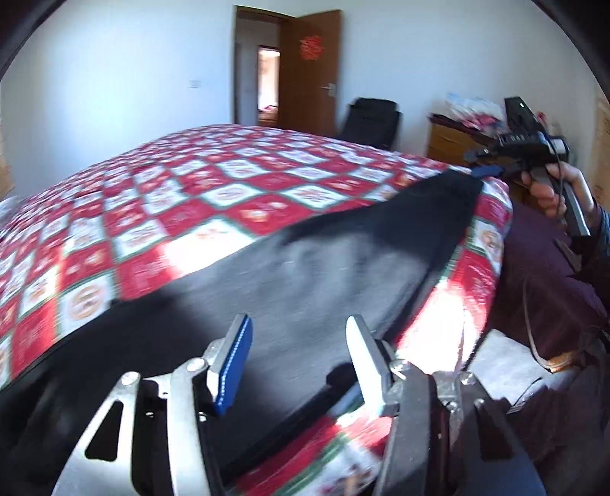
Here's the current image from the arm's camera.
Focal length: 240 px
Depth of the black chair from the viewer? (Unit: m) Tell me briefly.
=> I'd estimate 1.942 m.
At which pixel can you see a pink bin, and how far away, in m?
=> No pink bin in view, so I can't say.
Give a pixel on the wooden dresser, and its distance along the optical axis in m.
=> 450,140, 1.158 m
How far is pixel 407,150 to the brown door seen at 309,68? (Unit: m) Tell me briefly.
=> It comes to 1.512 m.
